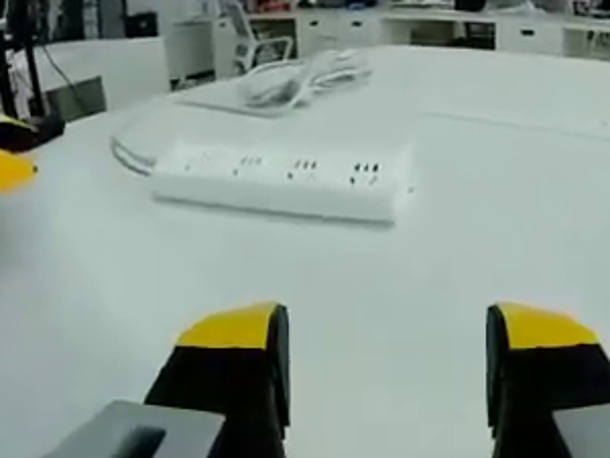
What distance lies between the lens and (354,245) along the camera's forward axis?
263 mm

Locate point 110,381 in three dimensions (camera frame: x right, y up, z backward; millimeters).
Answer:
(-92, -75, -179)

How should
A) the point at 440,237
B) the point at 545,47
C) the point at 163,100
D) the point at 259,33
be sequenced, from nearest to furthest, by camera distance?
the point at 440,237 → the point at 163,100 → the point at 545,47 → the point at 259,33

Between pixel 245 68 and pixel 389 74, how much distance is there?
264.4 cm

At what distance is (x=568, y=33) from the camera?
1863 millimetres

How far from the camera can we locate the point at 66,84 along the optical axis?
1.74 meters

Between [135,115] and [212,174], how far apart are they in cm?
36.9

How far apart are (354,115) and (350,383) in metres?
0.40

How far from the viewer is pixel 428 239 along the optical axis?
25.7cm

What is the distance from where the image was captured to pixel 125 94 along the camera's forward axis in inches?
76.84

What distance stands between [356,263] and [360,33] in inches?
108.41

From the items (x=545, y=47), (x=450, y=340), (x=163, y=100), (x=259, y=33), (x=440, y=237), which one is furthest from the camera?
(x=259, y=33)

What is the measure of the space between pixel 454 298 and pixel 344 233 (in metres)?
0.09

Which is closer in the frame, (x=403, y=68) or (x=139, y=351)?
(x=139, y=351)

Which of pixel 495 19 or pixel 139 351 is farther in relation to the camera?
pixel 495 19

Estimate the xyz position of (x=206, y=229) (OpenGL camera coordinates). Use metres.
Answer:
(-0.069, -0.002, -0.296)

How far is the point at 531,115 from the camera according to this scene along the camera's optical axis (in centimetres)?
44.4

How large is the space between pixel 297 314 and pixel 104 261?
0.14 metres

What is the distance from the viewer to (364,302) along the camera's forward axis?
0.22m

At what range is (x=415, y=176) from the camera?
33.8cm

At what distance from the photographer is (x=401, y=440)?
0.14 metres

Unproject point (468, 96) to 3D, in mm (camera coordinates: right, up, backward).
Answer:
(225, 179, -540)

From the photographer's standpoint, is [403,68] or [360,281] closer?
[360,281]
